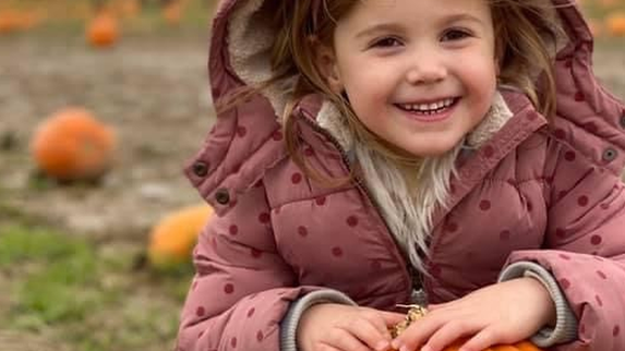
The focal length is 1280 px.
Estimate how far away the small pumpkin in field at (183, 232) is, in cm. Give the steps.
Edge pixels: (188, 206), (159, 268)
Physical size ≈ 29.8 cm
Size in pixels = √((188 − 159)² + (268 − 206)²) = 68 px
Depth = focal length × physical size / size in pixels = 1280 × 29.8 / 68 = 560.9 cm
